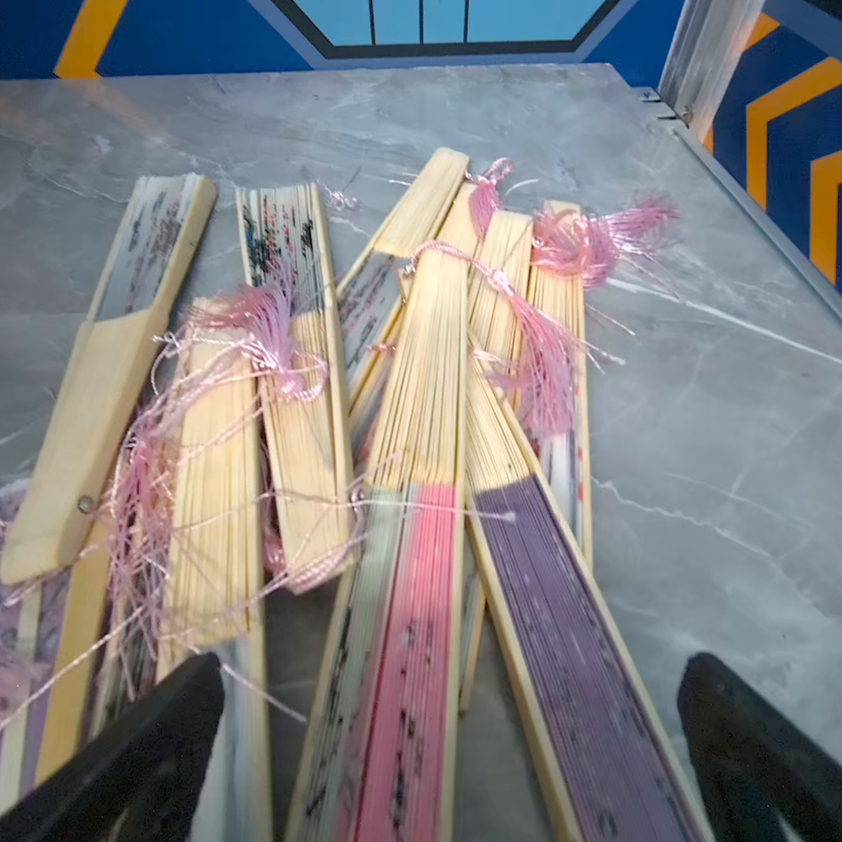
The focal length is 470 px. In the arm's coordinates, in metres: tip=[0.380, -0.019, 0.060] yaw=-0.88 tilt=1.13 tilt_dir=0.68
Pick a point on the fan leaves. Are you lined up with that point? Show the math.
Fan leaves: pixel (271, 240)
Going straight down, the gripper lands at: (453, 701)
Gap right in the image ~ -0.089 m
Gap up in the image ~ 0.183 m
Image right, in the arm's axes = (cos(yaw), sin(yaw)) = (cos(-0.88), sin(-0.88)) = (0.637, -0.771)
Image up, in the arm's axes = (-sin(yaw), cos(yaw)) = (0.771, 0.637)
Move = gap right * image right + gap up * image up = -0.089 * (0.637, -0.771) + 0.183 * (0.771, 0.637) = (0.084, 0.185) m
New position = tip + move = (0.380, -0.019) + (0.084, 0.185) = (0.464, 0.166) m
Distance to move = sqrt(0.084**2 + 0.185**2) = 0.203 m
Lined up (within 0.02 m)? 0.203 >= 0.02, so no
